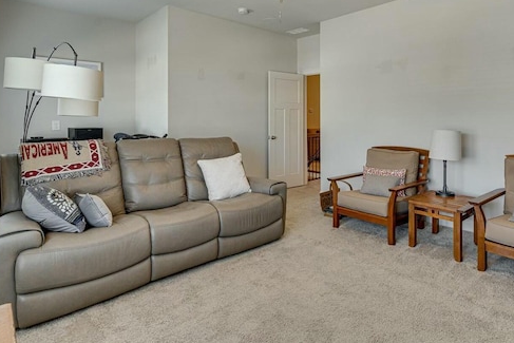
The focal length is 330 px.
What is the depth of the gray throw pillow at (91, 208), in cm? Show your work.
Endpoints: (85, 193), (105, 227)
True size ≈ 28.7 cm
Apparent size = √((105 - 85)² + (227 - 193)²) = 39 px
Distance from the camera = focal length · true size / apparent size = 330 · 28.7 / 39 = 242.8 cm
